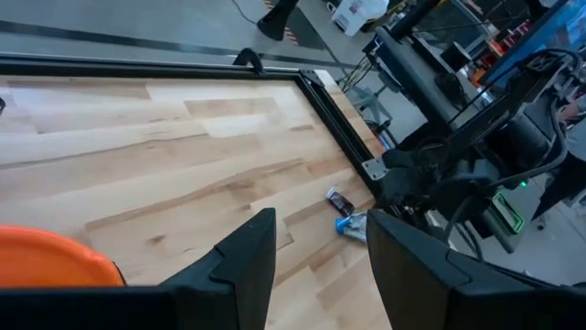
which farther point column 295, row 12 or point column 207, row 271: Point column 295, row 12.
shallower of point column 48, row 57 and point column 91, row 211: Point column 91, row 211.
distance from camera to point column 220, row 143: 542 mm.
